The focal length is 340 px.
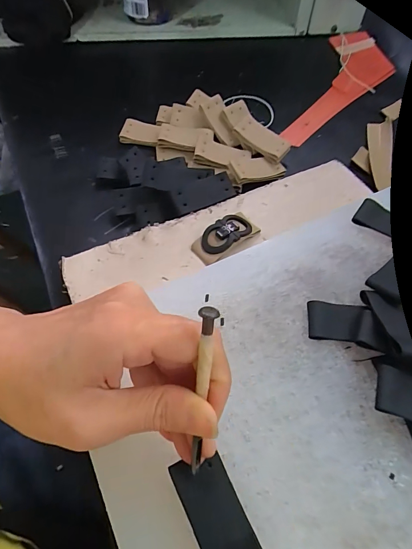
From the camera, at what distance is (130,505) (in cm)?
18.2

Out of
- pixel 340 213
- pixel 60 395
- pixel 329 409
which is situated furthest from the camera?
pixel 340 213

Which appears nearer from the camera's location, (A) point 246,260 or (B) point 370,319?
(B) point 370,319

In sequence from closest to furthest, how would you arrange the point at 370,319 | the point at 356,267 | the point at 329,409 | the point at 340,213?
the point at 329,409 → the point at 370,319 → the point at 356,267 → the point at 340,213

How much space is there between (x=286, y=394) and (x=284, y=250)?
4.42 inches

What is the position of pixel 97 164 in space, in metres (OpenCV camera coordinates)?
(-0.119, -0.122, 0.375)

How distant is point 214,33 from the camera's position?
57.0cm

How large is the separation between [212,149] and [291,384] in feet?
0.881

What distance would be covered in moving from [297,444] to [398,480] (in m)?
0.056

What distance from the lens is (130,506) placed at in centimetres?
18.2

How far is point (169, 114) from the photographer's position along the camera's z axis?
42.2 cm

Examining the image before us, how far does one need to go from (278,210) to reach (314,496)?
9.29 inches

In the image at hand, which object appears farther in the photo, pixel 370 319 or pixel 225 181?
pixel 225 181

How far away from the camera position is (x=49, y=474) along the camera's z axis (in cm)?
29.1

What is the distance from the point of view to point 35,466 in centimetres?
29.3

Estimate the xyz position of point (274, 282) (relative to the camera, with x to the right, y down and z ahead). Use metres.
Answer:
(0.052, 0.006, 0.257)

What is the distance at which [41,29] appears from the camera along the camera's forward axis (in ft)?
1.734

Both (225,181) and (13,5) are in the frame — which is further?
(13,5)

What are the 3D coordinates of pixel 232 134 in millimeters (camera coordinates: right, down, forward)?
(30, -160, 389)

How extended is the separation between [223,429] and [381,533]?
0.094 m

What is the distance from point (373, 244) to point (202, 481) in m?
0.215

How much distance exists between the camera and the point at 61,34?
52.8cm

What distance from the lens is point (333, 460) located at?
0.193 meters
